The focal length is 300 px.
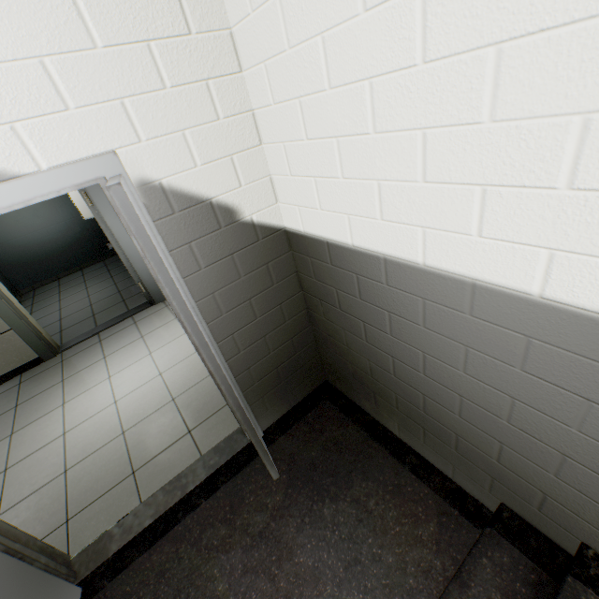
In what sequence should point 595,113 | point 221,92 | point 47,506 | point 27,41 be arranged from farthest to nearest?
point 47,506 → point 221,92 → point 27,41 → point 595,113

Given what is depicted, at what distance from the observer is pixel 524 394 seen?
115 cm

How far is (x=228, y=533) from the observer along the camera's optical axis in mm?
1940

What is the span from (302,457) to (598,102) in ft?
7.69

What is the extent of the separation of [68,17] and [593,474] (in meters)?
2.54

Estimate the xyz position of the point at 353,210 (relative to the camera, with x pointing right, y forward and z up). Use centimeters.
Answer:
(25, 138, 41)

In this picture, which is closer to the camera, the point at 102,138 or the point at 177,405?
the point at 102,138

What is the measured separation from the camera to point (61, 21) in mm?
1090

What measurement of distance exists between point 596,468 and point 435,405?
2.15 ft

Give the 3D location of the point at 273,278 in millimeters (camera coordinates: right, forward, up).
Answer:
(-175, 2041, 144)

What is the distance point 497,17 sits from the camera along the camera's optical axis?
2.27 feet

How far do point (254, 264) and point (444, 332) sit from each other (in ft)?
3.81

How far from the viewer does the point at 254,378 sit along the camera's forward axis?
7.34 ft

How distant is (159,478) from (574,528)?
257cm

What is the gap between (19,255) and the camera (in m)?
6.46

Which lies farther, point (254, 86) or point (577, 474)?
point (254, 86)

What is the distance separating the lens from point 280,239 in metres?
1.97

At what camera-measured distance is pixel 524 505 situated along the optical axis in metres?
1.48

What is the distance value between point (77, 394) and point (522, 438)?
415 centimetres

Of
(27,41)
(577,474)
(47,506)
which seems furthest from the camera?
(47,506)

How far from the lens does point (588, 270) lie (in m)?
0.80

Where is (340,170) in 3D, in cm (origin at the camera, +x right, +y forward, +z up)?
(18, 132, 57)

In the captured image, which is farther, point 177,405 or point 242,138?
point 177,405
